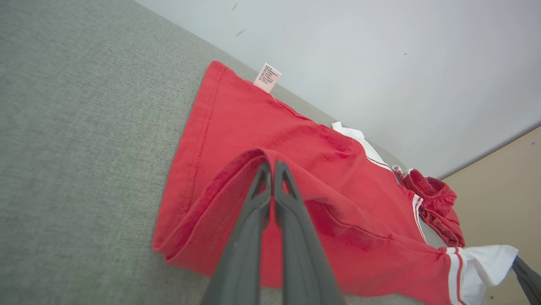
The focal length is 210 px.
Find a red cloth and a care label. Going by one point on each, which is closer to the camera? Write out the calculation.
Red cloth: pixel (438, 196), depth ~ 37.3 cm
Care label: pixel (269, 75), depth ~ 25.3 cm
Depths: 25.3 < 37.3
Closer: care label
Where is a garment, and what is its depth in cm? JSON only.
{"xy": [245, 130], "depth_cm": 20.6}
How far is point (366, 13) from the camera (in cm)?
41.8
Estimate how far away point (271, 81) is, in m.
0.26
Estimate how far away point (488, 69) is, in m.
0.56
